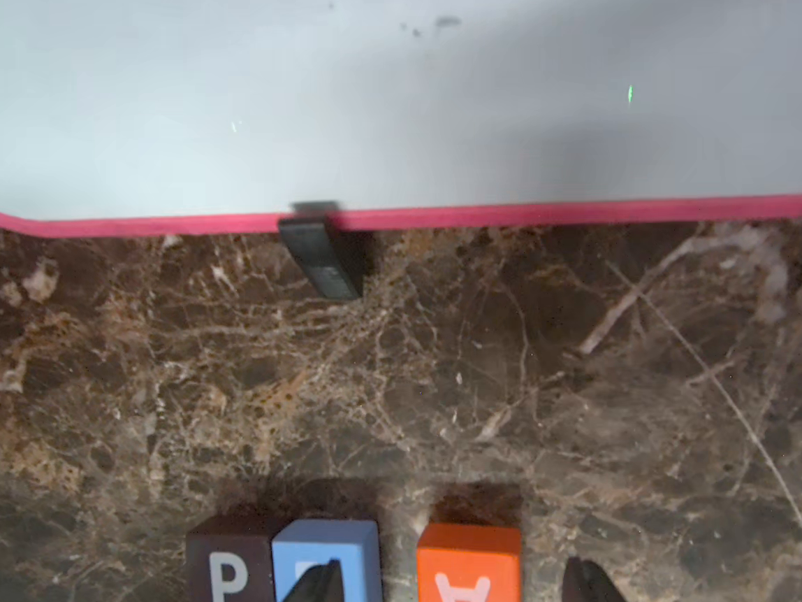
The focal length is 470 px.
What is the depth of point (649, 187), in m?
0.106
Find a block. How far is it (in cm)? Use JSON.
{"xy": [467, 557], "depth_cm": 13.1}
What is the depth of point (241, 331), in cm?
15.9
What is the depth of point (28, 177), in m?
0.124
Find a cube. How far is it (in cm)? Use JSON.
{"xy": [230, 563], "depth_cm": 14.7}
